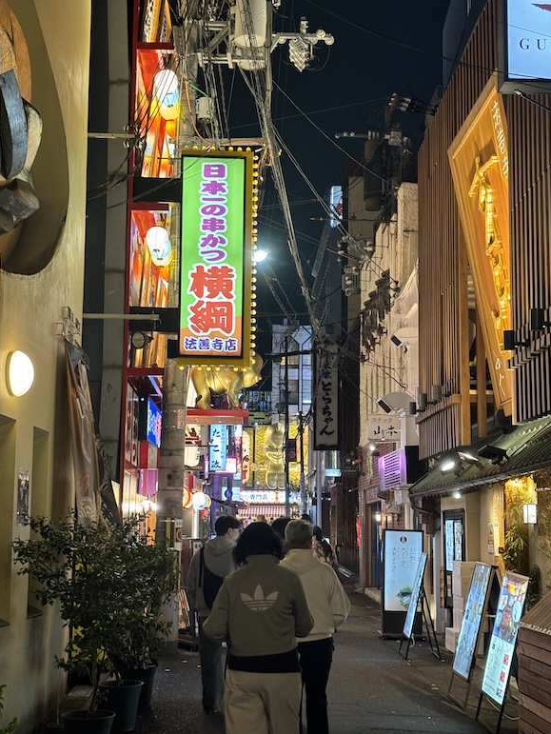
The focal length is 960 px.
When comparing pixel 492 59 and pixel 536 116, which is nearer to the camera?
pixel 536 116

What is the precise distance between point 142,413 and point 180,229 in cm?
709

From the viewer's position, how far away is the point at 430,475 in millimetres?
21473

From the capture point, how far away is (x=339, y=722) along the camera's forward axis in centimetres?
1050

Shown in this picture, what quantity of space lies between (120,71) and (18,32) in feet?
33.6

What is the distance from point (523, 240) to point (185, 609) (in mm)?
10010

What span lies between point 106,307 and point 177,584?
18.7ft

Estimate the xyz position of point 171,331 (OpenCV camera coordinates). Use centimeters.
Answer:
(-169, -57, 1562)

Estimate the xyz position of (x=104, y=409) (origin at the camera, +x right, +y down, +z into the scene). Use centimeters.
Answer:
(-305, 76, 1711)

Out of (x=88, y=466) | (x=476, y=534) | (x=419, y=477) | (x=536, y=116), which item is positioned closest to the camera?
(x=88, y=466)

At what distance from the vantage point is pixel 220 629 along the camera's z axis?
660 centimetres

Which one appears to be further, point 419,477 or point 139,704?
point 419,477

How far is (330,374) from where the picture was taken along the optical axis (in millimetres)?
40969

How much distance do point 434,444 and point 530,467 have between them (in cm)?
902

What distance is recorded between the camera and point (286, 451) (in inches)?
2195

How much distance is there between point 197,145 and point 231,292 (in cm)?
562

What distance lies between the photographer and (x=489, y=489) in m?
17.1

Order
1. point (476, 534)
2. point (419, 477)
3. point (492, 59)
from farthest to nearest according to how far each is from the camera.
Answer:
1. point (419, 477)
2. point (476, 534)
3. point (492, 59)

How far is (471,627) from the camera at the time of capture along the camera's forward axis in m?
11.7

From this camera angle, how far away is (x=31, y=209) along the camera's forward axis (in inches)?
273

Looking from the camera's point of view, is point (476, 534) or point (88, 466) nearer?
point (88, 466)

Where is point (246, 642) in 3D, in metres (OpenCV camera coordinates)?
(-0.19, 1.87, 6.53)

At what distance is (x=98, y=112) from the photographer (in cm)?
1755
